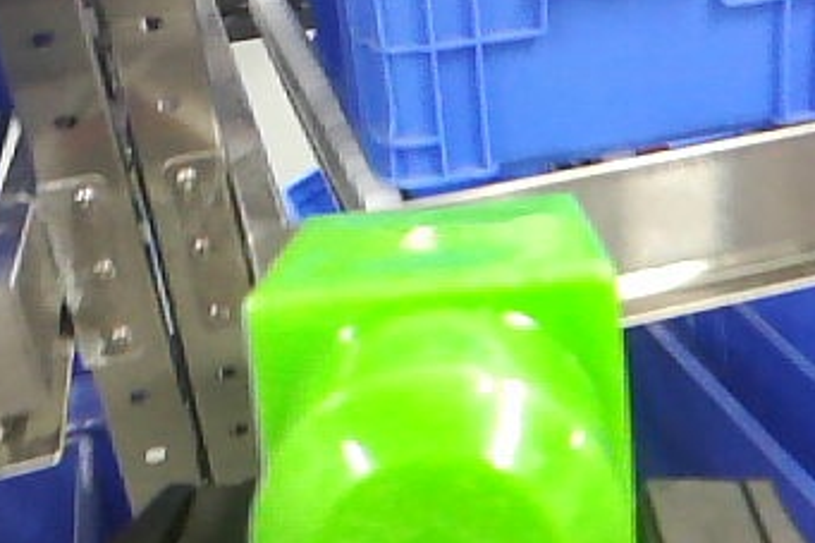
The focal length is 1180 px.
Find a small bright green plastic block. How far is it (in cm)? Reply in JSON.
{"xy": [436, 419], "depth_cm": 8.7}
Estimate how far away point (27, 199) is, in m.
0.679
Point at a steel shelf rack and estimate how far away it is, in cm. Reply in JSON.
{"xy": [94, 111], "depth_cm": 66.0}
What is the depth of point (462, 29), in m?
0.657
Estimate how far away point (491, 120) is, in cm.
67.1
